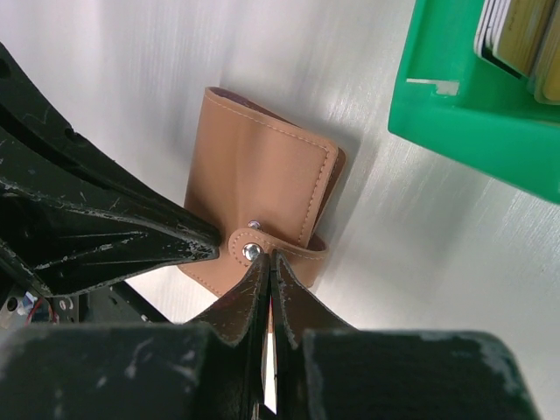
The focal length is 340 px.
- What is the separation between the fingertips and the green plastic tray at <477, 117>?
- Approximately 101 mm.
- Depth to the card holder at <263, 178>, please.
- Approximately 149 mm.
- Sideways, where's the card holder at <263, 178> compared to the fingertips?
- 3 mm left.
